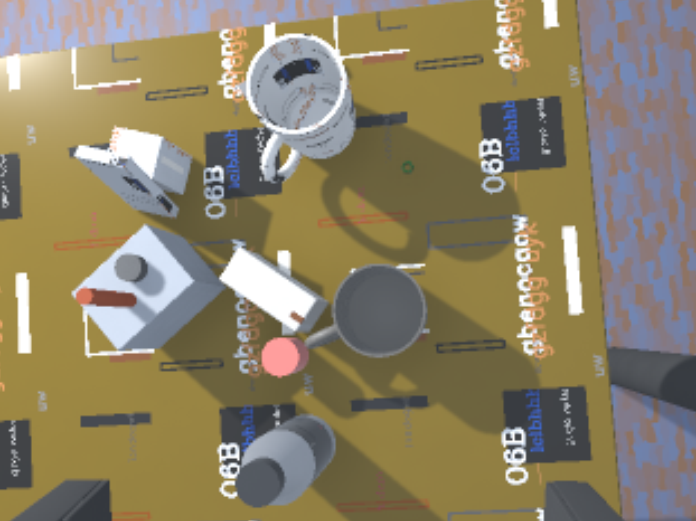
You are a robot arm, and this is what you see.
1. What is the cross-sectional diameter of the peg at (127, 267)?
about 0.9 in
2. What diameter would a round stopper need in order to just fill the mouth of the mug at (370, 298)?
about 2.7 in
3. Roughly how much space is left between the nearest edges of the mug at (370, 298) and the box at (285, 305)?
about 0.3 in
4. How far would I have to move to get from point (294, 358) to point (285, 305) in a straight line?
about 1.8 in
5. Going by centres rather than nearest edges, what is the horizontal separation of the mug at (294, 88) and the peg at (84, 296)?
about 8.5 in
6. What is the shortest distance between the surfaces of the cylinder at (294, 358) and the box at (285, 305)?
about 0.4 in
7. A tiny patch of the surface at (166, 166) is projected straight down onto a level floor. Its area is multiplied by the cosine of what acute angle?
about 89 deg
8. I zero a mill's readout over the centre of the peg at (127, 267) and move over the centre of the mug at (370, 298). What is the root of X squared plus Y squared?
about 7.9 in
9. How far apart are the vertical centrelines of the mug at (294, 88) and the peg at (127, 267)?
about 7.6 in
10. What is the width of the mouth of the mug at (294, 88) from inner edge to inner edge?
about 2.8 in
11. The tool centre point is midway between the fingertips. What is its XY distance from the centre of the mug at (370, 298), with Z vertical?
about 2.6 in
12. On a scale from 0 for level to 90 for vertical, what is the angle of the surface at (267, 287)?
about 1 deg
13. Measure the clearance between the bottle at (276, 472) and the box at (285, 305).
about 2.9 in
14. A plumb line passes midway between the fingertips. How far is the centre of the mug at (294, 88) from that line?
about 9.7 in
